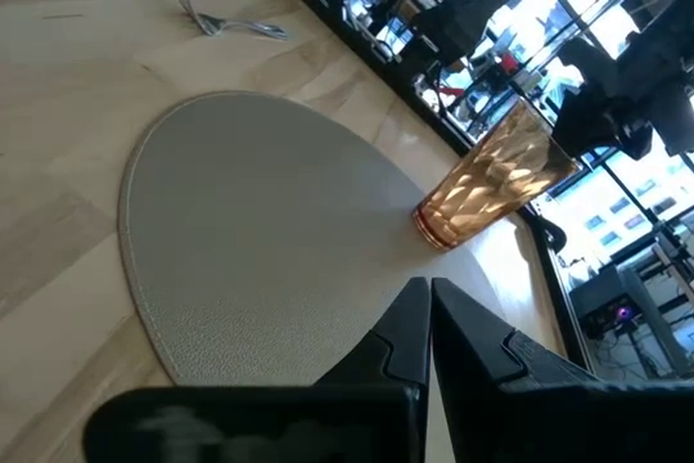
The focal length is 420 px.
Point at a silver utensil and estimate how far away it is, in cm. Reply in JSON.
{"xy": [213, 25], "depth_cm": 39.8}
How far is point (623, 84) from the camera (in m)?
0.38
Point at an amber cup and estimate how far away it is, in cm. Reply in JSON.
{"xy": [517, 162], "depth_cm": 38.1}
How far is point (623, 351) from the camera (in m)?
3.37
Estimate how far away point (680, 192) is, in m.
3.86
